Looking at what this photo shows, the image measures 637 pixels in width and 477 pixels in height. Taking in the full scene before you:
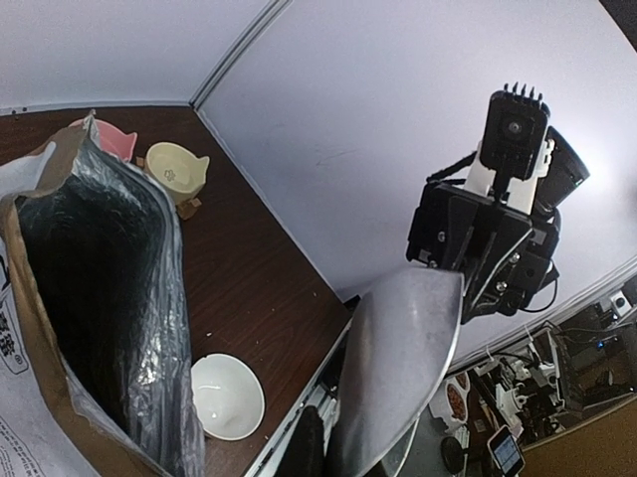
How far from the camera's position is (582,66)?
0.500 metres

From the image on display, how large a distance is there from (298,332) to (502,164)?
0.540 metres

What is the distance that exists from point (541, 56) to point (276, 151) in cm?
67.6

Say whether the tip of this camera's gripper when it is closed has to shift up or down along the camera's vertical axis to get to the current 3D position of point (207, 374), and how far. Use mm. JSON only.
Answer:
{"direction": "down", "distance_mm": 115}

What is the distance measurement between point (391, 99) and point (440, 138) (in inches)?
5.45

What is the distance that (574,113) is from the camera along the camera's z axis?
0.543 meters

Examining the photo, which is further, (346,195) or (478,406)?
(478,406)

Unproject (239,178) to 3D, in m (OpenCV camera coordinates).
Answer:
(-0.215, -0.171, 0.790)

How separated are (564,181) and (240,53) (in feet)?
2.726

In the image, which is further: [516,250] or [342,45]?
[342,45]

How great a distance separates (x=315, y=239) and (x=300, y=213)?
3.10 inches

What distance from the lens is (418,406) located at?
0.246ft

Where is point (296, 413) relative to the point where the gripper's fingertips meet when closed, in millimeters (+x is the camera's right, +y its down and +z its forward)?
(-54, 229, 429)

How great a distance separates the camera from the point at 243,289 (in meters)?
0.602

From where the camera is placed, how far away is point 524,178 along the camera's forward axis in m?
0.174

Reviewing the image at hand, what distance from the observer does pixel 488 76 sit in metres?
0.593

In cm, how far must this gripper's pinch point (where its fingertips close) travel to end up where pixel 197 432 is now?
6.7

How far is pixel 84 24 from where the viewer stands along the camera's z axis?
38.4 cm

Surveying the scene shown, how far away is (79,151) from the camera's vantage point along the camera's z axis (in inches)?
5.83

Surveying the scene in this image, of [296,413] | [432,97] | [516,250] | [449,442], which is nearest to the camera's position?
[516,250]

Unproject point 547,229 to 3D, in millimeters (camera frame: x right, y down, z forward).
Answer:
(146, -13, 189)

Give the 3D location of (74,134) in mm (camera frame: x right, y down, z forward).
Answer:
(-151, -68, 153)

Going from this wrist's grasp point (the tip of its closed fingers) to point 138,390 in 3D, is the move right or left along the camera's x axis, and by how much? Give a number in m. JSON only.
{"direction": "left", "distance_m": 0.085}

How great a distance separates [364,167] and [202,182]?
36.6cm

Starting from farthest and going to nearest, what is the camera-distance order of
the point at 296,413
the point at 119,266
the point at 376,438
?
the point at 296,413 → the point at 119,266 → the point at 376,438

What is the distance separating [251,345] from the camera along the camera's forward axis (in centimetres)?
54.1
